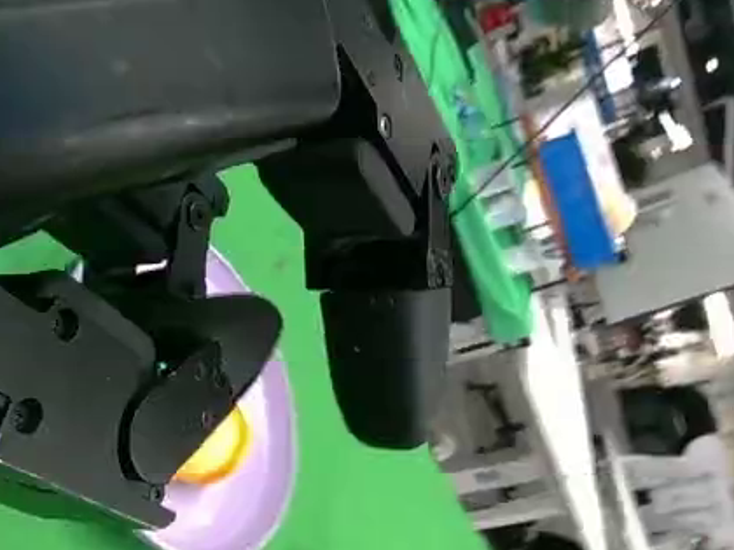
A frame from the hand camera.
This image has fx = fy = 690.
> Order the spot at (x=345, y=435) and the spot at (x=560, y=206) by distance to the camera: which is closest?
spot at (x=345, y=435)
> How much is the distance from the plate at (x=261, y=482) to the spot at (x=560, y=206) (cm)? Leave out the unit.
88.2
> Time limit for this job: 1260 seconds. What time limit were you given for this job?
1260 seconds
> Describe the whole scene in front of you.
Black robotic fingers fill much of the view, above a bright green surface with a pale purple dish holding something orange. The background is a tilted, blurry, cluttered room with another green-covered table and various equipment.
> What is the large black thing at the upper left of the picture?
It is part of your own black robotic hand or gripper.
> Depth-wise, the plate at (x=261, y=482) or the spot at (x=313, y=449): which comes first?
plate at (x=261, y=482)
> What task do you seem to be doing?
Handling something orange in a bowl or plate
